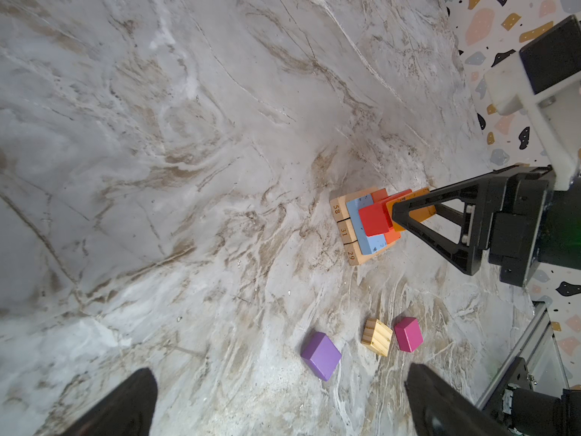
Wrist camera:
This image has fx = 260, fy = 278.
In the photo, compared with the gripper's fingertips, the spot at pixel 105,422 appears lower.
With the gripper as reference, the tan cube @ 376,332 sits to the right.
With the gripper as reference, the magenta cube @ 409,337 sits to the right.
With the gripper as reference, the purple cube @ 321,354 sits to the right.
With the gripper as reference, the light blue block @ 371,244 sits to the right.
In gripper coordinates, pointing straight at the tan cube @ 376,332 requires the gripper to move down.
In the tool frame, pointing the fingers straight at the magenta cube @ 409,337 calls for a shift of 6.2 inches to the right and 6.2 inches down.
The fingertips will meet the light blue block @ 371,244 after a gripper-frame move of 3.9 inches to the right, 1.9 inches down and 7.5 inches forward.
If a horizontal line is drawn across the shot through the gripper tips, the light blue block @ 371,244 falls above it.
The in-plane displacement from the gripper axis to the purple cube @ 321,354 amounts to 1.5 inches to the right and 4.6 inches down.
